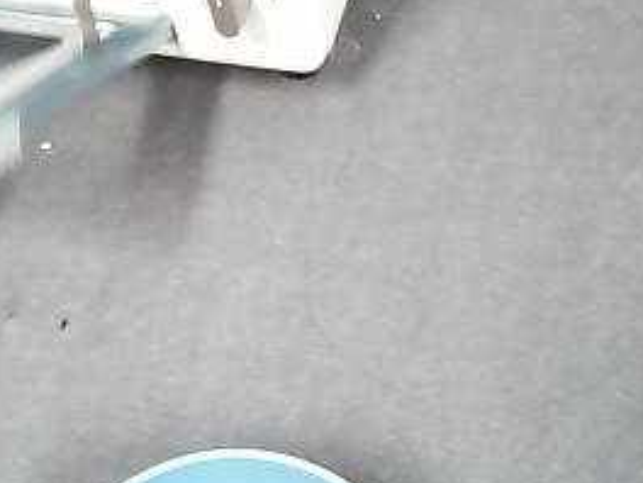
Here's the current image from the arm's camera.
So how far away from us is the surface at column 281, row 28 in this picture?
approximately 45 centimeters
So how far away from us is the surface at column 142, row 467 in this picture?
approximately 40 centimeters
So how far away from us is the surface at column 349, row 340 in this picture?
approximately 43 centimeters
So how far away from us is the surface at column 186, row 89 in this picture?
approximately 51 centimeters
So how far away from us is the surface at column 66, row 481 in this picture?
approximately 40 centimeters
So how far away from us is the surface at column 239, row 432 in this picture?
approximately 41 centimeters
